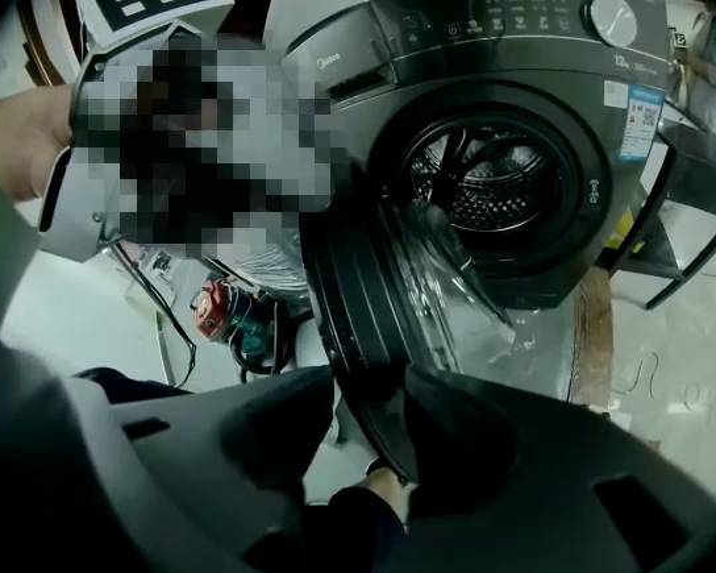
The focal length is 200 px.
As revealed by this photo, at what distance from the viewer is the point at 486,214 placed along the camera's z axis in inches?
18.00

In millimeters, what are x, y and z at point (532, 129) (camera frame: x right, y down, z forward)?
(245, -217, 170)

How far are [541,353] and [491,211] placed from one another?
1.684ft

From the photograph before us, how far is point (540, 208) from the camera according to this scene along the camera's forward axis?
1.109 feet

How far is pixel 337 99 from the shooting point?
25.9 cm

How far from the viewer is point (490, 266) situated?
1.603 ft

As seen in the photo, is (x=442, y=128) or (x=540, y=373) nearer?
(x=442, y=128)

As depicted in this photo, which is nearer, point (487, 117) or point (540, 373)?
point (487, 117)

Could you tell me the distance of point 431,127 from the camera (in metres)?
0.245

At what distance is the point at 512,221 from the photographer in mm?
416

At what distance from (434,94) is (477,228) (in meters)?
0.398

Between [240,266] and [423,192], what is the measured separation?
0.761 metres

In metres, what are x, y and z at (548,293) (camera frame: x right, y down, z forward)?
(0.574, 0.031, 0.456)

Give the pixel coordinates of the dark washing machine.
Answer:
(515, 57)

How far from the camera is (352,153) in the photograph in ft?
1.149

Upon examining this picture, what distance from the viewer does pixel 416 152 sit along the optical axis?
0.297 meters

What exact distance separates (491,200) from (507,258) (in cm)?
16.0

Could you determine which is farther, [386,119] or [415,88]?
[386,119]
